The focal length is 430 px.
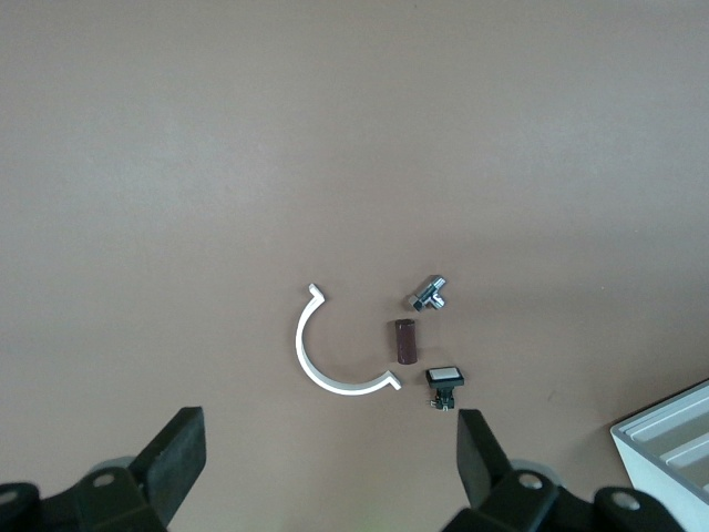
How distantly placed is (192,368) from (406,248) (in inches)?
14.17

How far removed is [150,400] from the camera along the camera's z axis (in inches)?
25.04

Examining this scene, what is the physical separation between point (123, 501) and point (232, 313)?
536 mm

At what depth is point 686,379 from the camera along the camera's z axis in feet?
2.218

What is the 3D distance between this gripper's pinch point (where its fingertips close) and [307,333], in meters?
0.472

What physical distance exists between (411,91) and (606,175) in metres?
0.308

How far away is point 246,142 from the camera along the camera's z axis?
58.4 cm

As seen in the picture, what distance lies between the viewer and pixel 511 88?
23.24 inches

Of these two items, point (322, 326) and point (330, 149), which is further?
point (322, 326)

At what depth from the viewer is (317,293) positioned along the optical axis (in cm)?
60.7

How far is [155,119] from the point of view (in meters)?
0.573

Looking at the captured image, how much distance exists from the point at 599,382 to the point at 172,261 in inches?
26.48

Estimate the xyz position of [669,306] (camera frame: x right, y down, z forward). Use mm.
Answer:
(480, 55, 655)

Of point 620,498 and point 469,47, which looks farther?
point 469,47

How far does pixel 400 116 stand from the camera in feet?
1.932

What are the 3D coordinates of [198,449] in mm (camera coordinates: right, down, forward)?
(-55, 62, 149)

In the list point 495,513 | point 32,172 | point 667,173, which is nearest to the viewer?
point 495,513

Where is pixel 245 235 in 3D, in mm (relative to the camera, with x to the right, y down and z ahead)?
(-158, -49, 604)

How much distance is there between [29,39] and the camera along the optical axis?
1.803ft

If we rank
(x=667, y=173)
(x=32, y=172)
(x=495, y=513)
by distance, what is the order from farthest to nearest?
(x=667, y=173)
(x=32, y=172)
(x=495, y=513)

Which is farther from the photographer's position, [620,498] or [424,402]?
[424,402]

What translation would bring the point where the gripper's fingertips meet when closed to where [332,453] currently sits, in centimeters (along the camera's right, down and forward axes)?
(-2.9, 22.2, 50.0)

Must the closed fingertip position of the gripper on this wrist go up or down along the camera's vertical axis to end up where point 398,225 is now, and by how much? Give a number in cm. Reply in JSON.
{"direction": "up", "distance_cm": 12.7}

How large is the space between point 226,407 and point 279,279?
21.2 centimetres

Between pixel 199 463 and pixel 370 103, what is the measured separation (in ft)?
1.741

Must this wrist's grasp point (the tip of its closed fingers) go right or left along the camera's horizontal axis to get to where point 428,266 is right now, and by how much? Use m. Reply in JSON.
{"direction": "right", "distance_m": 0.112}

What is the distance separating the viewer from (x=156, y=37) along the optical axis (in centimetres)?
55.6
